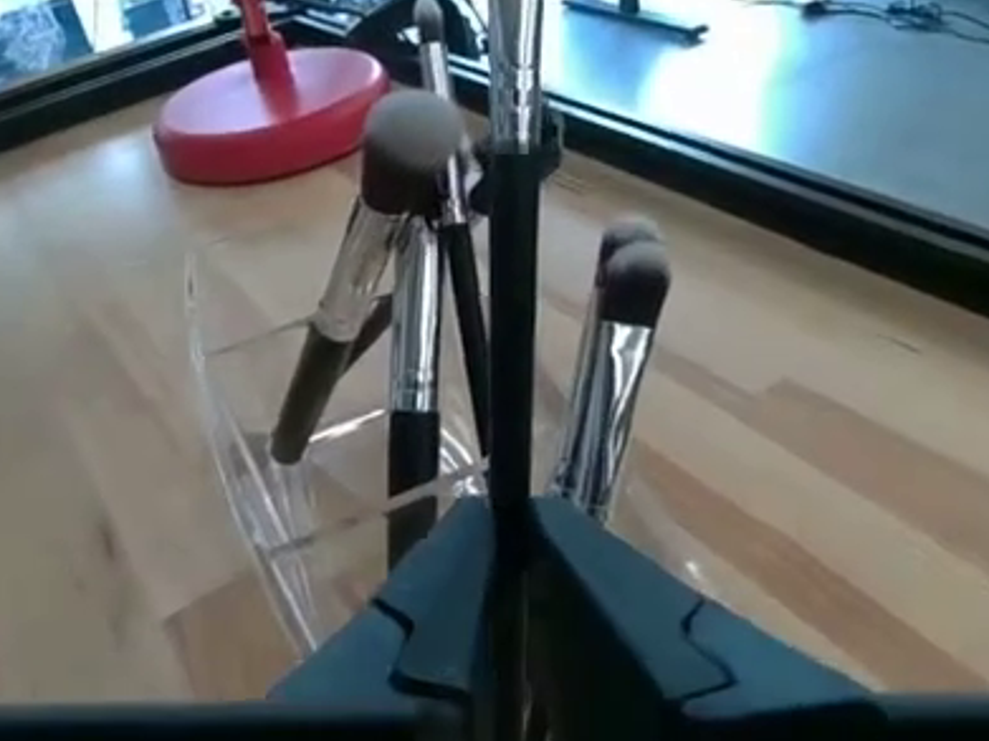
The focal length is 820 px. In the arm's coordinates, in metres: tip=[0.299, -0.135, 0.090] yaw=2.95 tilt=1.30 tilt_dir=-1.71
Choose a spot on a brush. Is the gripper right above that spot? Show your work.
Brush: at (507, 211)
Spot straight below the gripper: (522, 525)
Offset right in the picture ~ 0.005 m
Offset up in the picture ~ 0.010 m
Picture right, in the arm's axes = (cos(yaw), sin(yaw)) = (cos(2.95), sin(2.95)) = (-0.982, 0.190)
Picture up, in the arm's axes = (-sin(yaw), cos(yaw)) = (-0.190, -0.982)
Move = offset right * picture right + offset up * picture up = 0.005 * (-0.982, 0.190) + 0.010 * (-0.190, -0.982) = (-0.007, -0.009) m
New position = tip + move = (0.299, -0.135) + (-0.007, -0.009) = (0.292, -0.144) m
Distance to move = sqrt((-0.007)**2 + (-0.009)**2) = 0.011 m
Lined up (within 0.02 m)? 0.011 < 0.02, so yes
